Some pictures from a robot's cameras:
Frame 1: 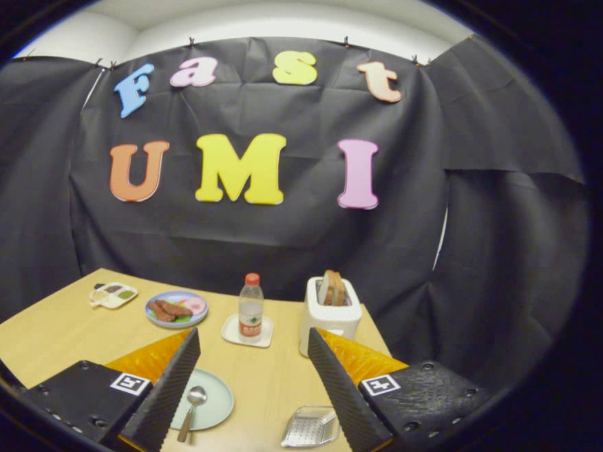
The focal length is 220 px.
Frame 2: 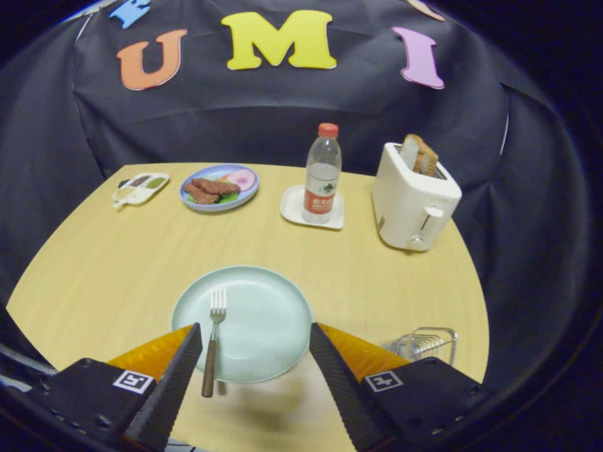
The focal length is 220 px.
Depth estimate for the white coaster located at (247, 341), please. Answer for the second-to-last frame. 480 mm
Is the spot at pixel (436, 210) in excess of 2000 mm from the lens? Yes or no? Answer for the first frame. no
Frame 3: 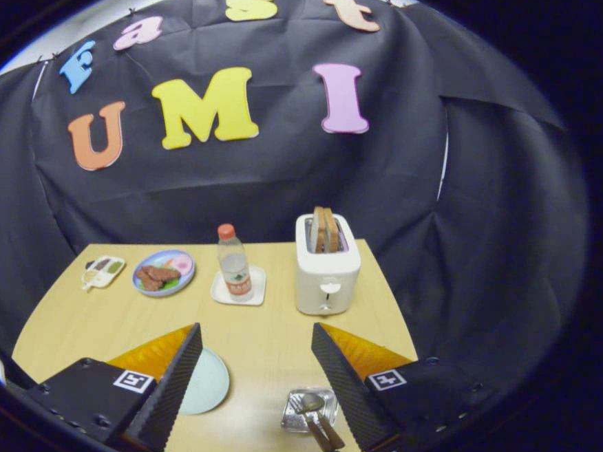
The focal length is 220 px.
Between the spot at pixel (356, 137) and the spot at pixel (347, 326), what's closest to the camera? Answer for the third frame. the spot at pixel (347, 326)
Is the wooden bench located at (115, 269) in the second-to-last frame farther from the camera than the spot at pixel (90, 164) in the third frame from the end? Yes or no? no
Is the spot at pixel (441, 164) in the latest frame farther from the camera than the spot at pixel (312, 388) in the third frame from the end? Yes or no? yes
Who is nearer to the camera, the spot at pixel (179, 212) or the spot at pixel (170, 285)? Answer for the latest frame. the spot at pixel (170, 285)
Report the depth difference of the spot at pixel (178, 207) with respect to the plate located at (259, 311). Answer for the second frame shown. 190 mm
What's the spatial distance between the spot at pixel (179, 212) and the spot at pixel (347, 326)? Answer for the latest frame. 712 mm
